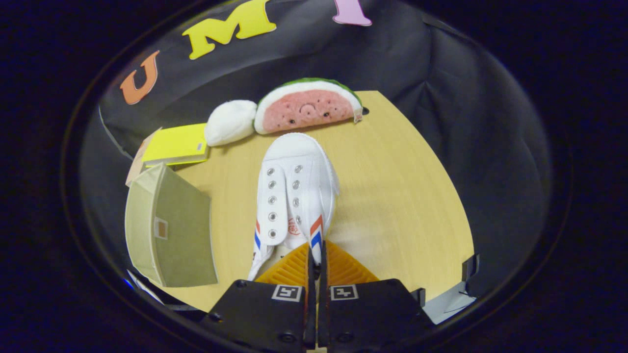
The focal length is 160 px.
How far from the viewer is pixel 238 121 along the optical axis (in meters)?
0.30

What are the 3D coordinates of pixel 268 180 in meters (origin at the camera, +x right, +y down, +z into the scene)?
(-0.049, 0.000, 0.150)

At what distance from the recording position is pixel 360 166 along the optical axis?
28.2 centimetres

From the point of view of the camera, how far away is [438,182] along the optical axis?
24.7cm

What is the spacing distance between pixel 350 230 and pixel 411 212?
111mm

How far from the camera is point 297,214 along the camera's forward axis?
0.437ft

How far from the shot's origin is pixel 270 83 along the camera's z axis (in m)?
0.42

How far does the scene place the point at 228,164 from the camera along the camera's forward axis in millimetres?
314

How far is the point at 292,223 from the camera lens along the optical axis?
0.14 m

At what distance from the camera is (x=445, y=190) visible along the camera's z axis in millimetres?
236

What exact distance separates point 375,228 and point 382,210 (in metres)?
0.04

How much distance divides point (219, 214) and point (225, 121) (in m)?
0.24

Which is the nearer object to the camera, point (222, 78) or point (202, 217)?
point (202, 217)

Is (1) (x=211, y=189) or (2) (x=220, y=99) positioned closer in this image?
(1) (x=211, y=189)

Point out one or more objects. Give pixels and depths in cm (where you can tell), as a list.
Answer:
- white lace-less canvas shoe (294, 191)
- wooden table (392, 206): 23.7 cm
- beige fabric storage box (169, 230)
- yellow book (176, 144)
- watermelon-slice plush (306, 107): 29.0 cm
- white plush (229, 122): 30.1 cm

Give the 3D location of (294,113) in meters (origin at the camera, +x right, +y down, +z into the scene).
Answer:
(-0.050, -0.158, 0.297)

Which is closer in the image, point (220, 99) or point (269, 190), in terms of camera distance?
point (269, 190)

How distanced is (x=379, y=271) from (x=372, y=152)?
24.8cm
